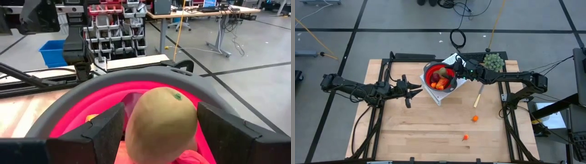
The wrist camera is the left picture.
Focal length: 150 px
Compute the distance between the fingertips and the brown fruit @ (162, 119). Report lengths in millimetres. Just the number.
12
